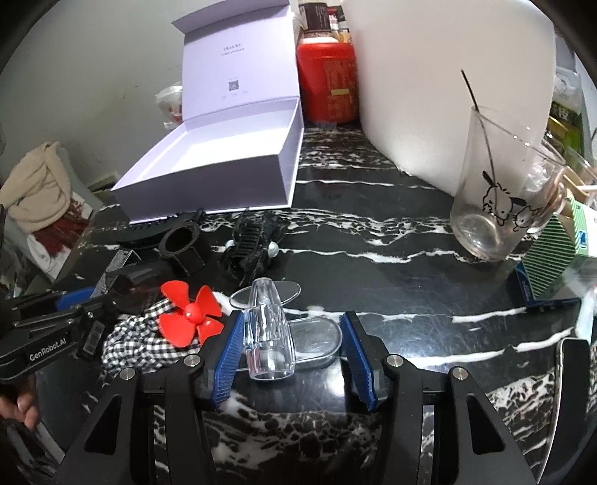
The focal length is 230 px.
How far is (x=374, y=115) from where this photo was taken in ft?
0.839

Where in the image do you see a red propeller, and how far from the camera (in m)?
(190, 313), 0.124 m

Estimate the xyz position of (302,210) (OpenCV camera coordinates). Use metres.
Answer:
(0.008, -0.042, 0.213)

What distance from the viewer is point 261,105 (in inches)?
12.67

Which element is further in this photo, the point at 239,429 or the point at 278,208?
the point at 278,208

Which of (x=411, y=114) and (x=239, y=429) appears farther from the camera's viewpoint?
(x=411, y=114)

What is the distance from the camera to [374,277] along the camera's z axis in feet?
0.518

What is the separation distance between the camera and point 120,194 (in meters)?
0.215

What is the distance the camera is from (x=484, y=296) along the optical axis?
0.129m

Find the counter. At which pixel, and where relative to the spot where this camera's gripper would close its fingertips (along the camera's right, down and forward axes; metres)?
[373, 261], offset (0.059, -0.031, 0.037)

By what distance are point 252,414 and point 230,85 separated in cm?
44.4

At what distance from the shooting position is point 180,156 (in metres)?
0.348

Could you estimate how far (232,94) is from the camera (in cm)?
31.6

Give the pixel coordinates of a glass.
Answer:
[500,202]

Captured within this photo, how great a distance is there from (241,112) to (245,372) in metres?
0.382

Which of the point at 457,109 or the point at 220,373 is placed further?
the point at 457,109

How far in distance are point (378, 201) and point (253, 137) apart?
0.251 m

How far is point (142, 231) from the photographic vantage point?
0.208 m

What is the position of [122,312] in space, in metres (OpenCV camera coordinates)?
(-0.132, 0.044, 0.136)

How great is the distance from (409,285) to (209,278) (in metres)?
0.154
